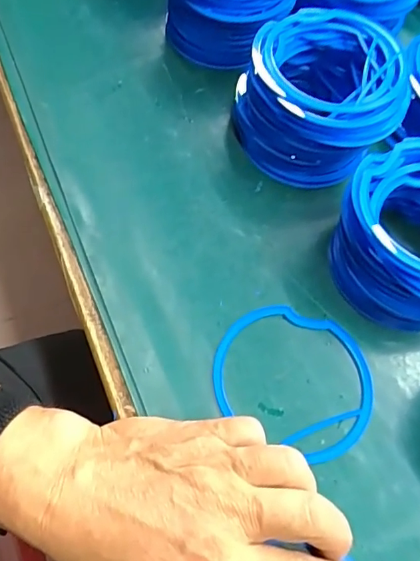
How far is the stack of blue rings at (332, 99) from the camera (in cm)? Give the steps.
Endpoints: (321, 8), (321, 188)
True span ≈ 12.9 cm
Span in pixels = 188 - 8 = 180 px
Focal length ≈ 500 px
Depth = focal length * true span / span in pixels = 500 * 12.9 / 180 = 35.8 cm
